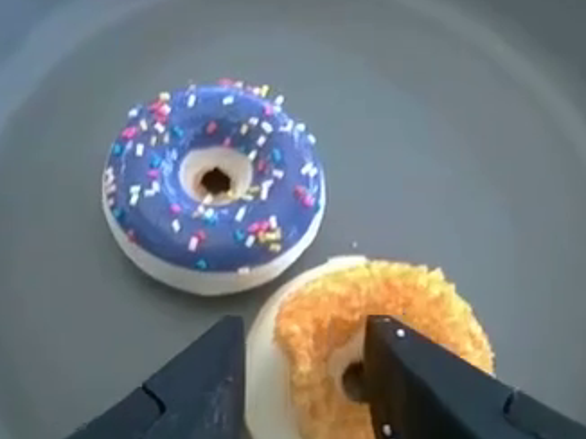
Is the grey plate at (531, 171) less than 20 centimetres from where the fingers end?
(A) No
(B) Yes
B
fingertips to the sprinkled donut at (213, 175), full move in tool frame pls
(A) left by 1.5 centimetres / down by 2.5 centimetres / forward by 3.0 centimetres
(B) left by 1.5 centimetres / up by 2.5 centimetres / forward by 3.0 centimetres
B
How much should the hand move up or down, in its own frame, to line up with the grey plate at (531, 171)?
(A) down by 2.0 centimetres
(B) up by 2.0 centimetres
B
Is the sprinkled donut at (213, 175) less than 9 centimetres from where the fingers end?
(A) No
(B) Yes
B
